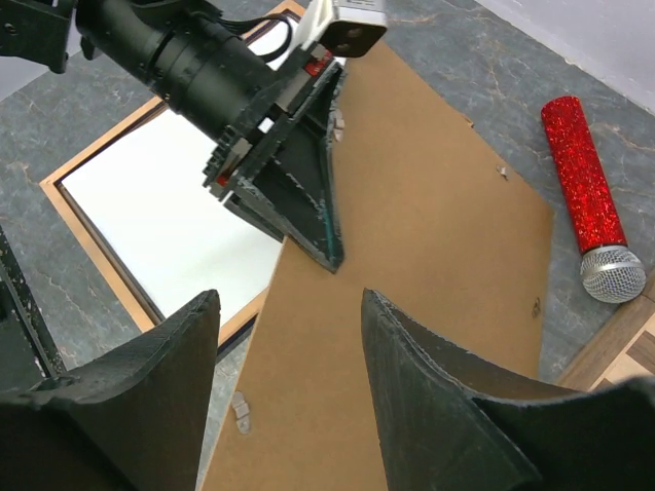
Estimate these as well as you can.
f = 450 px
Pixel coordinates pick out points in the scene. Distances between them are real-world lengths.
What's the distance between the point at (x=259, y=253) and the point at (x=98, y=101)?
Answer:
They're about 36.0 centimeters apart.
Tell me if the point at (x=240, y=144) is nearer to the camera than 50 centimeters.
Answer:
Yes
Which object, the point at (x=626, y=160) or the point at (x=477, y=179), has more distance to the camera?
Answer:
The point at (x=626, y=160) is farther.
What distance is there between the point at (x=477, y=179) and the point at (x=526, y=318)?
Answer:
13.8 centimeters or so.
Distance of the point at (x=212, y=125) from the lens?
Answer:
It's about 25.4 centimeters away.
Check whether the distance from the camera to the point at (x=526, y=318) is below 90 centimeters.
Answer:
Yes
